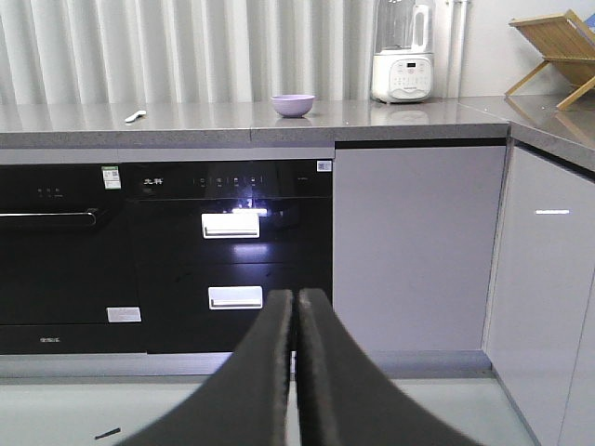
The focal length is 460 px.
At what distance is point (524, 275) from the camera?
1.17m

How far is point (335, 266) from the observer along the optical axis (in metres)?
1.35

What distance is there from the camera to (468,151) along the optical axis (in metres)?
1.23

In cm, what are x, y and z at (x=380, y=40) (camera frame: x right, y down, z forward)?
(30.9, -61.9, 170.5)

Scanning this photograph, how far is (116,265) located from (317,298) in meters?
1.36

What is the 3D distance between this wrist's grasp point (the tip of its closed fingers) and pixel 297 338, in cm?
1.9

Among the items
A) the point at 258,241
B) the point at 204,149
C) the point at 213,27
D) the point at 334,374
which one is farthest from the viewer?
the point at 213,27

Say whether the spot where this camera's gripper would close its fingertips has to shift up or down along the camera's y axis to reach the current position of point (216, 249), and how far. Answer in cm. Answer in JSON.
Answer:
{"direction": "down", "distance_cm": 9.0}

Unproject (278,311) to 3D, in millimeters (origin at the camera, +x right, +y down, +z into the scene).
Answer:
(-4, 23, 102)

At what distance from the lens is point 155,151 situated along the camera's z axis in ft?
4.07

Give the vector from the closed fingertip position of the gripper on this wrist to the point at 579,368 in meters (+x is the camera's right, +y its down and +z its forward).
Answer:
(0.579, 0.298, 0.832)

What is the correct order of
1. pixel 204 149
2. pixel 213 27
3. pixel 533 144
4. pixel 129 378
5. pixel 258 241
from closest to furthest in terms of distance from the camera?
pixel 533 144, pixel 204 149, pixel 258 241, pixel 129 378, pixel 213 27

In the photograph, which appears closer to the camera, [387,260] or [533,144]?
[533,144]

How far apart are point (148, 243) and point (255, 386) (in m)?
1.33

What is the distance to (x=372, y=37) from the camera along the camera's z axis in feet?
5.62

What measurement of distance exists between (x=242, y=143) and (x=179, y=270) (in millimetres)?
434

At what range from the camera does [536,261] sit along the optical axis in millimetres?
1106

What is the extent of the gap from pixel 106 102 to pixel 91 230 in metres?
0.72

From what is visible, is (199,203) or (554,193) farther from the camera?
(199,203)

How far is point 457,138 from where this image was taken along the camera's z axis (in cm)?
121.6

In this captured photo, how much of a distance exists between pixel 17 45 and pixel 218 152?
1.11 meters

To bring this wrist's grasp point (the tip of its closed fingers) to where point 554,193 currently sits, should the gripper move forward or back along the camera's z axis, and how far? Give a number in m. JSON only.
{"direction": "forward", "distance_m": 0.902}

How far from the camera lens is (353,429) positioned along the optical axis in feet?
0.20

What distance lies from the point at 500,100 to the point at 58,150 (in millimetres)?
1403

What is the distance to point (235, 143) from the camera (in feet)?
4.02

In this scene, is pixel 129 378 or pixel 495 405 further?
pixel 129 378

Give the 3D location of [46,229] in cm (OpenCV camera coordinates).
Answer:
(-69.3, 6.0, 129.3)
